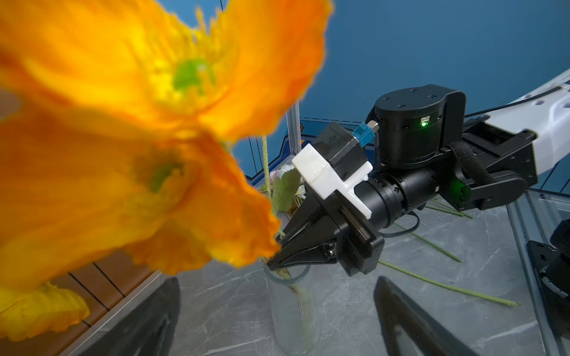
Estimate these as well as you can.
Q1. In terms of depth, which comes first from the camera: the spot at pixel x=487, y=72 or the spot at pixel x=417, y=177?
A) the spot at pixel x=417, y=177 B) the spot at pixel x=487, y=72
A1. A

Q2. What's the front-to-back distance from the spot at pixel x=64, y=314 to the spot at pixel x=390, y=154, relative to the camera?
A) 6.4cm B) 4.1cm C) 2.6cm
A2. A

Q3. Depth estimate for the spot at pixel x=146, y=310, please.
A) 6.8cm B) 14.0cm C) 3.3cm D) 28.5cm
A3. A

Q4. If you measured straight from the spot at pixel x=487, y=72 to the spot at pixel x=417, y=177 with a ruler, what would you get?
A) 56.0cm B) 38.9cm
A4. A

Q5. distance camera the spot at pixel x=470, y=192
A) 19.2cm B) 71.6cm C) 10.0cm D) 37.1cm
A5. A

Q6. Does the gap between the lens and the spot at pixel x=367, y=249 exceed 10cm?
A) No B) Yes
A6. B

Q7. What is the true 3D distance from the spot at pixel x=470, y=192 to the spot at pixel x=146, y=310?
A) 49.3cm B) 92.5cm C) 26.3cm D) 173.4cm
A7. C

